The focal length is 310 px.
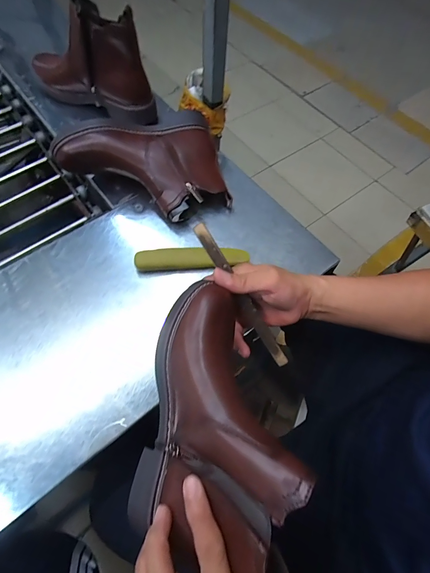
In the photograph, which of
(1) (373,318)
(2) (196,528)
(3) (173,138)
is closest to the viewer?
(2) (196,528)

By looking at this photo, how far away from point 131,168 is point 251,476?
0.45 metres

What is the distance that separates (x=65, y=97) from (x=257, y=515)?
0.75 m

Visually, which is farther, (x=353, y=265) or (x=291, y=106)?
(x=291, y=106)

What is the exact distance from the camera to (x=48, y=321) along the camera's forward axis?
0.43 meters

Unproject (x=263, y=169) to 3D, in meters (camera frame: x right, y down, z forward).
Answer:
(0.258, -0.624, 1.628)

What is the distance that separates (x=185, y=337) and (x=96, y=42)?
514 millimetres

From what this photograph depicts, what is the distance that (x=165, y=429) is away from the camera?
288 mm

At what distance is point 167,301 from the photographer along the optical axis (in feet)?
1.49

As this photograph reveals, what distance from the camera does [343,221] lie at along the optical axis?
1534 mm

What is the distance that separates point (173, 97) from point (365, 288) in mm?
1933

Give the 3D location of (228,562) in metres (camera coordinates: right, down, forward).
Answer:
(0.010, 0.205, 0.227)

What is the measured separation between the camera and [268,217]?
0.51 m

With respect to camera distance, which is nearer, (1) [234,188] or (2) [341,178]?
(1) [234,188]

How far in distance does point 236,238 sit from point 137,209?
0.17 meters

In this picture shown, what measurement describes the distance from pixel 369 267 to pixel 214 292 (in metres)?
1.27

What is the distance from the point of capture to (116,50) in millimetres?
495

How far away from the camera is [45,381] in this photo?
39.8 centimetres

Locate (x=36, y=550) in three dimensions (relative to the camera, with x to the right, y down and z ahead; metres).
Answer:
(-0.283, 0.418, 0.483)

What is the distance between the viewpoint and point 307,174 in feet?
5.22

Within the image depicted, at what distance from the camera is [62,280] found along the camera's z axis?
452mm

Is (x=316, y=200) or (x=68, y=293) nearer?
(x=68, y=293)

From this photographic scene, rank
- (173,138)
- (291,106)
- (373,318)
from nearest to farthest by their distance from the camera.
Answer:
(373,318) < (173,138) < (291,106)
